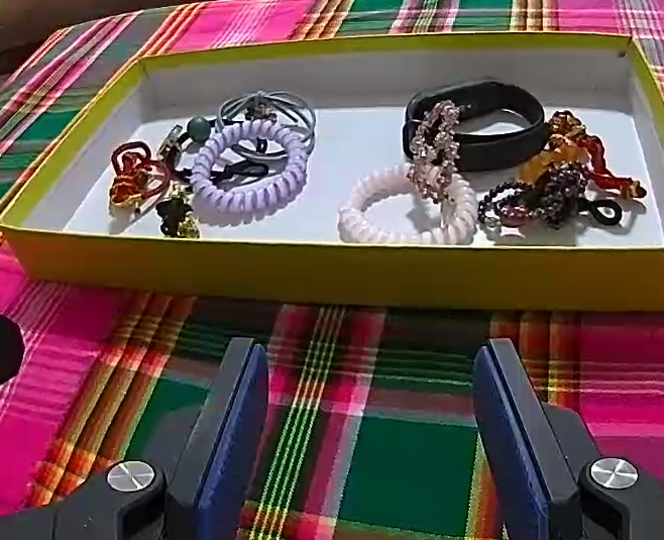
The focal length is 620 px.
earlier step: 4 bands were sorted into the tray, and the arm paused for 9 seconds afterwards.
Relative to the camera, is the spot at column 550, row 128 farther off than the shallow yellow box located at column 351, row 272?
Yes
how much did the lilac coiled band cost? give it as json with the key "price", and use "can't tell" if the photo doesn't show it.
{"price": "can't tell"}
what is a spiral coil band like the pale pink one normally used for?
it's normally used to tie back hair.
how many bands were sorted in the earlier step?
4 bands
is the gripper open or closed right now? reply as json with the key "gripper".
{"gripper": "open"}
